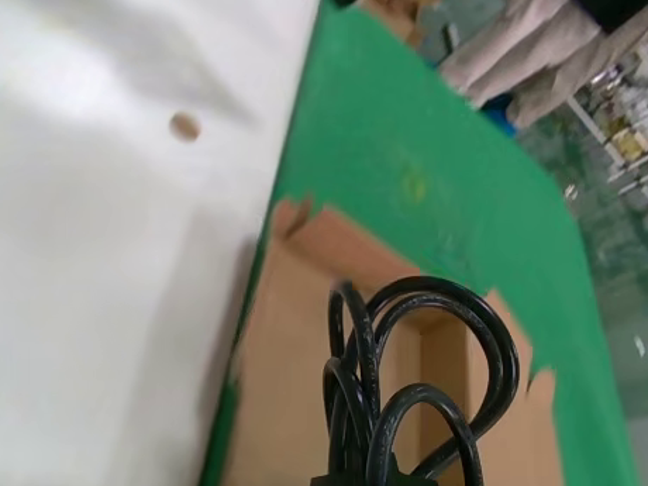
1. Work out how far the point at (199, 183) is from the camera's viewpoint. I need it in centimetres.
44.4 cm
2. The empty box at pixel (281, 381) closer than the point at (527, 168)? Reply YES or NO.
YES
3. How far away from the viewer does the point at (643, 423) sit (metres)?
2.076 m
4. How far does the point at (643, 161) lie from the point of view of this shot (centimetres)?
434.5 cm
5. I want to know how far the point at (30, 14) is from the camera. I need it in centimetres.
41.5 cm
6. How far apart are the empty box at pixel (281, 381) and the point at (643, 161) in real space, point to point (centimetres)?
476.8 cm
